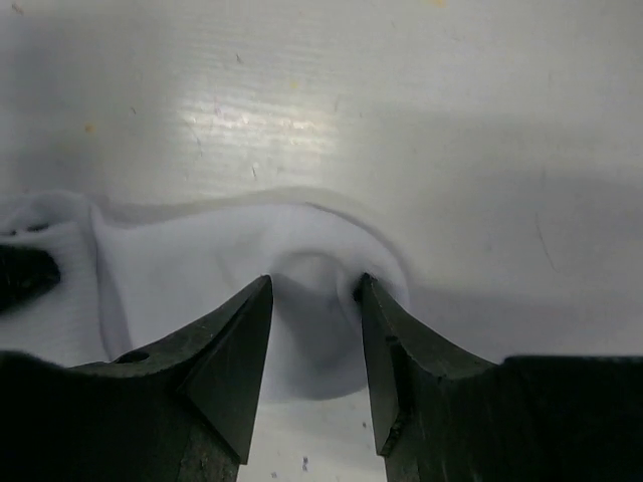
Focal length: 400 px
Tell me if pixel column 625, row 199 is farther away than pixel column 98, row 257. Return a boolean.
false
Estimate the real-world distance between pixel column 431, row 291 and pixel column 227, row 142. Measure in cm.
9.8
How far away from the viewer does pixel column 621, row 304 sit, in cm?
13.9
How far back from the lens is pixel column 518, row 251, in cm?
14.2
